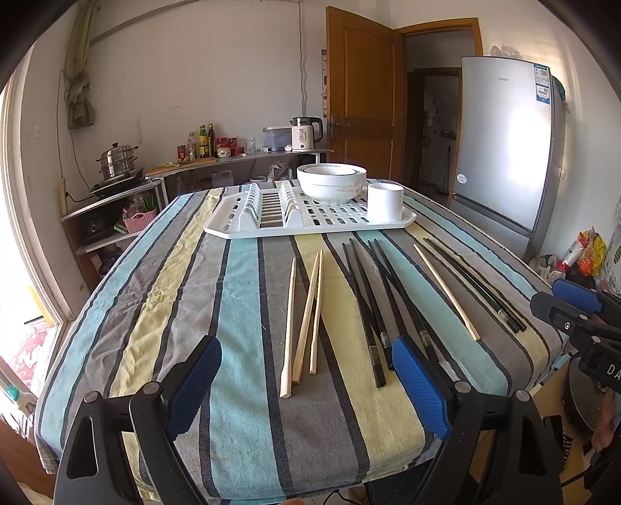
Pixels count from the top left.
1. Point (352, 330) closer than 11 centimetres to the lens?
no
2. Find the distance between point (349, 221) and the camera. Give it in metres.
0.418 metres
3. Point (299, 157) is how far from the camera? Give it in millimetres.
1749 millimetres
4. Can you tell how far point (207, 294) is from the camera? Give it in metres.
0.261 metres
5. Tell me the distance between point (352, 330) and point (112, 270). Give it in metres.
0.394 metres
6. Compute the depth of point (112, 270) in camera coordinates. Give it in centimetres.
31.1 centimetres
